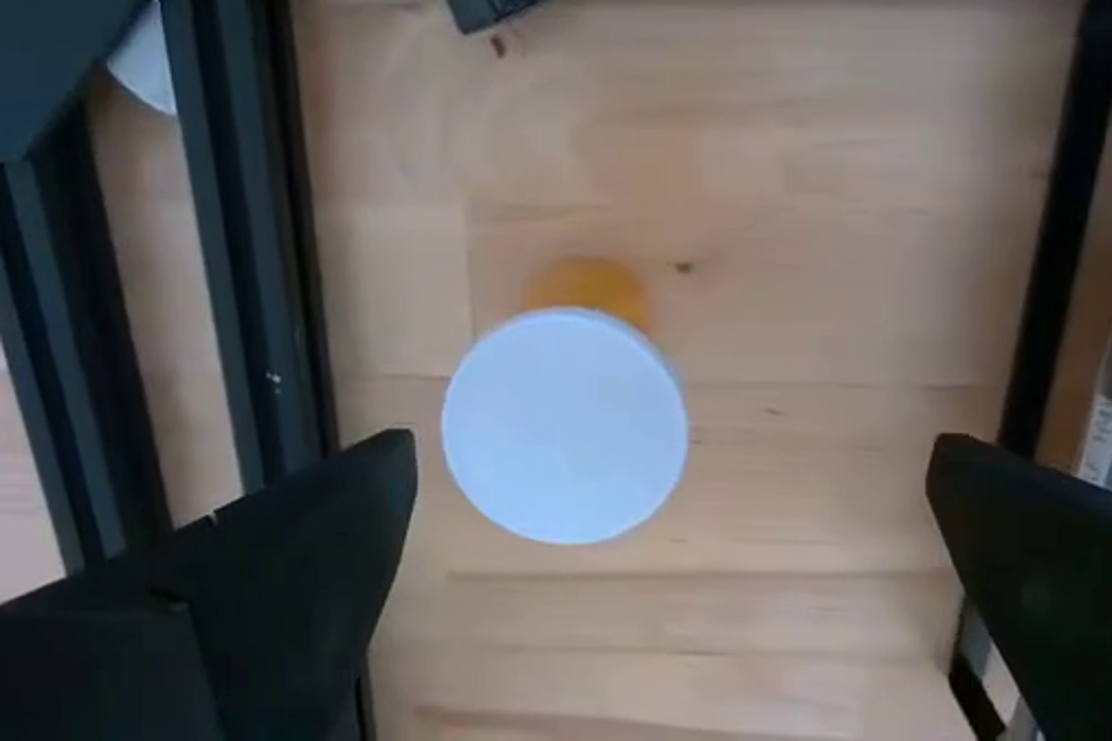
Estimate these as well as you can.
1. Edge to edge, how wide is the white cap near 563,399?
1.7 inches
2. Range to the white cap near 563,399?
5.0 inches
